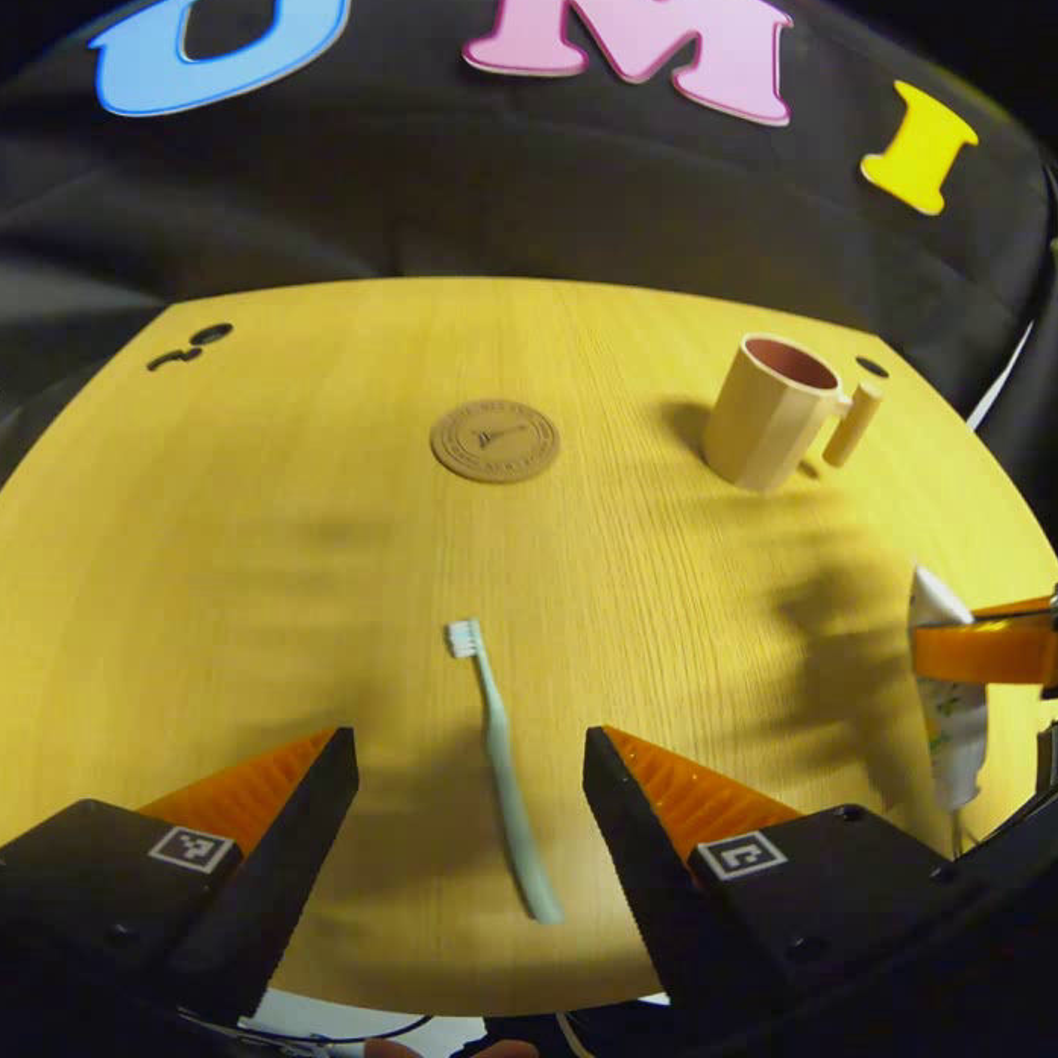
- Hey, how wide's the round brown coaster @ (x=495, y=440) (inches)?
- Around 4.0 in
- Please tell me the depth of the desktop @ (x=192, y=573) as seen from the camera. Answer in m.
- Around 0.286 m
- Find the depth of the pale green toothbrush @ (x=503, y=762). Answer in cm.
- Around 21.0 cm
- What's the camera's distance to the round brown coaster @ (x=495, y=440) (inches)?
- Around 14.5 in
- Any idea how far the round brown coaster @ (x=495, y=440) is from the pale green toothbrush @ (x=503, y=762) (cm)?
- Around 25.9 cm
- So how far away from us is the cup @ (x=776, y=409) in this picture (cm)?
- Around 27.8 cm
